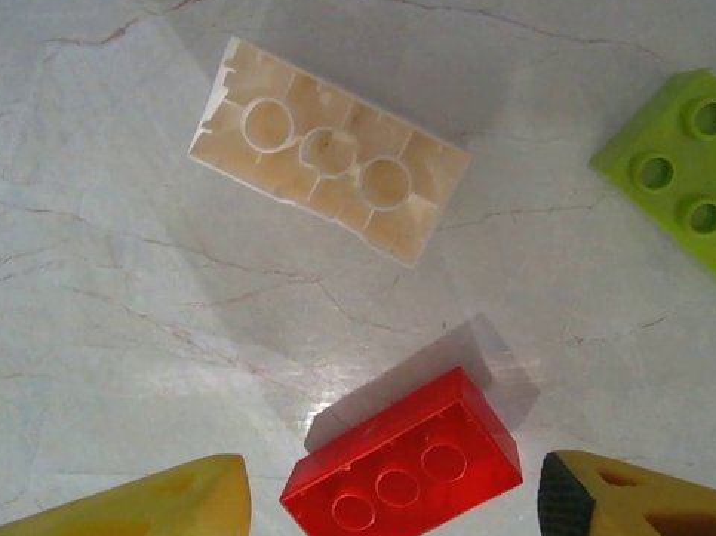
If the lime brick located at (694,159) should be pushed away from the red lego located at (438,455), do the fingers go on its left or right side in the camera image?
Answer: Left.
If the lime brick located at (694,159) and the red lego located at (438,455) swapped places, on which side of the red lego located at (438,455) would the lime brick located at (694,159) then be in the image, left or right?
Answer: Left.
